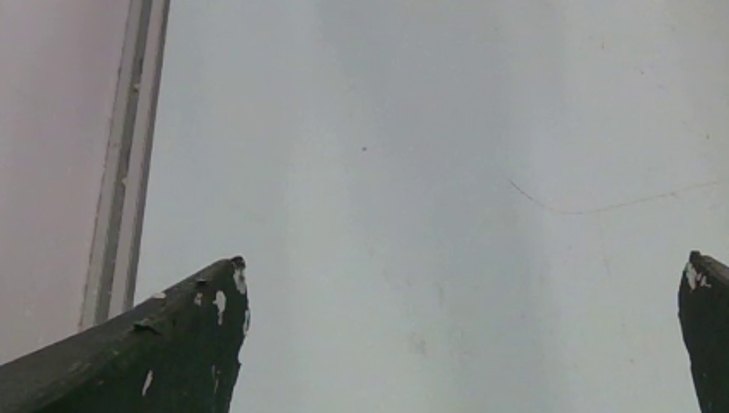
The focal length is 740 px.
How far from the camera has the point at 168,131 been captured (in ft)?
1.65

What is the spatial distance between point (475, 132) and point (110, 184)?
0.835ft

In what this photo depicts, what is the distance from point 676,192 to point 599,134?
5.7 cm

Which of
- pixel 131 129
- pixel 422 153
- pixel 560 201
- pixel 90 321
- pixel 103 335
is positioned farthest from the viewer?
pixel 131 129

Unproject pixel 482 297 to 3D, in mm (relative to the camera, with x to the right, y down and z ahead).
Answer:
(65, 49, 398)

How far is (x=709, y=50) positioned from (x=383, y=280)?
23.9 centimetres

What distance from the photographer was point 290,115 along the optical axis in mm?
483

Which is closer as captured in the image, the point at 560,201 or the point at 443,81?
the point at 560,201

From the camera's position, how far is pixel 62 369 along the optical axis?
97 mm

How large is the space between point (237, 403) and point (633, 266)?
226 millimetres

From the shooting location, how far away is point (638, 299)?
0.37 metres

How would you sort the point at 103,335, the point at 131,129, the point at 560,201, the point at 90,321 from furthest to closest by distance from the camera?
the point at 131,129 > the point at 90,321 > the point at 560,201 > the point at 103,335

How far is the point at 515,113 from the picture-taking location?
438 millimetres

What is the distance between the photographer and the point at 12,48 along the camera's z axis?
0.48 metres

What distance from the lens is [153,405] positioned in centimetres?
11.2

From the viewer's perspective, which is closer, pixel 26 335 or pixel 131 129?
pixel 26 335

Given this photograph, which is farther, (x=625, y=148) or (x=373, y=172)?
(x=373, y=172)

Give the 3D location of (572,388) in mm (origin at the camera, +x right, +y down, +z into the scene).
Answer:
(106, 92, 366)

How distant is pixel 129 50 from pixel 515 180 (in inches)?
12.52

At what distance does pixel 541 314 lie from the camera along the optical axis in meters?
0.39

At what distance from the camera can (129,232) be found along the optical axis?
0.48m

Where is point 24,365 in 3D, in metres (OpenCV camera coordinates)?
(-0.042, 0.020, 0.100)

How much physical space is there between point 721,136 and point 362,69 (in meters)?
0.23
